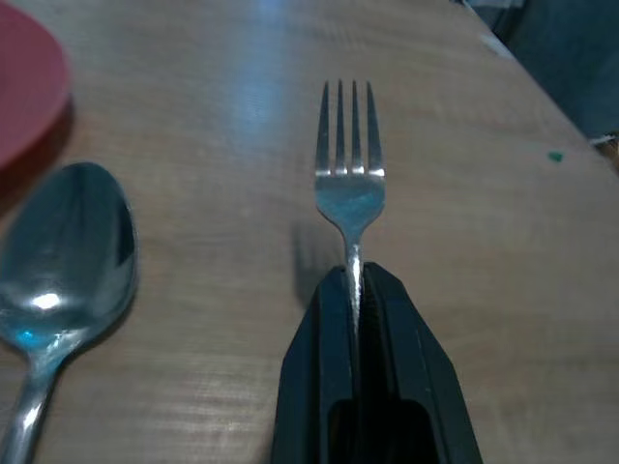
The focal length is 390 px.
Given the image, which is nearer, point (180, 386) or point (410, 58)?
point (180, 386)

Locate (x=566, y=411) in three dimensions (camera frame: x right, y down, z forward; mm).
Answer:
(87, 62, 133)

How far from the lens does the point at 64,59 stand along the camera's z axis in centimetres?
17.0

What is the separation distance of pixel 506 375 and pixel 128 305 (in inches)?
5.08

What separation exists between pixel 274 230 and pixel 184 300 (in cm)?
4.4

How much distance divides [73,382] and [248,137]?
12.6cm

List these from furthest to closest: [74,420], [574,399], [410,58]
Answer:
[410,58] > [574,399] > [74,420]

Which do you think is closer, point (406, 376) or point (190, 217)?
point (406, 376)

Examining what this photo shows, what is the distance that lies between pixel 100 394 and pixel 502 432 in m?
0.12

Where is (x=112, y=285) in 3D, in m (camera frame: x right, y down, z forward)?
(-0.060, 0.017, 0.117)

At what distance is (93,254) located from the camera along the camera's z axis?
0.391 feet

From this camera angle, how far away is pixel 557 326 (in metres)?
0.16

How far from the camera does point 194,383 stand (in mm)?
114

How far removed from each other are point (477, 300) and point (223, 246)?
0.331ft

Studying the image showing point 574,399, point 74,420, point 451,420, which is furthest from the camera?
point 574,399

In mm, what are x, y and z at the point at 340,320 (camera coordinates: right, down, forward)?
(6, 18, 80)

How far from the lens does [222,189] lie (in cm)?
16.4

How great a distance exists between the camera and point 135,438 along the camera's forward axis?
0.335 feet

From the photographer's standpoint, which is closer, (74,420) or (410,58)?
(74,420)

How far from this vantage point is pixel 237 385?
11.6 cm

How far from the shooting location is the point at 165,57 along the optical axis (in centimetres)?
21.7

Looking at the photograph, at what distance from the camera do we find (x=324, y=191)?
11.9cm

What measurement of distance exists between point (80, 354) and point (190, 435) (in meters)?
0.04
